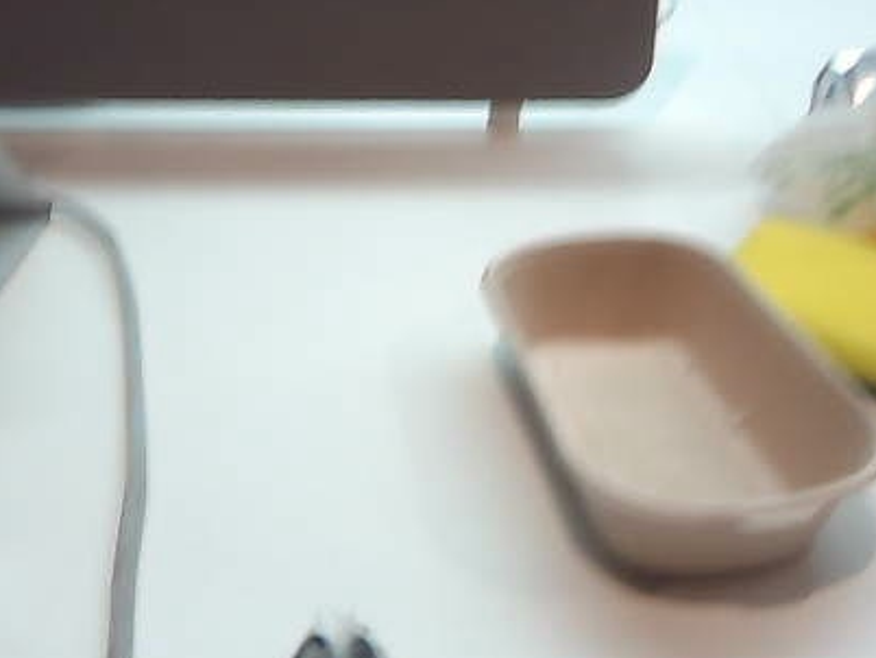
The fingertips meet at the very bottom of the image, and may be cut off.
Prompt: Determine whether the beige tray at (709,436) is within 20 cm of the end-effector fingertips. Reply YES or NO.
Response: NO.

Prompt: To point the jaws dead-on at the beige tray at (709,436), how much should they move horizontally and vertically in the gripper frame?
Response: 11.8 cm to the right / 18.4 cm down.

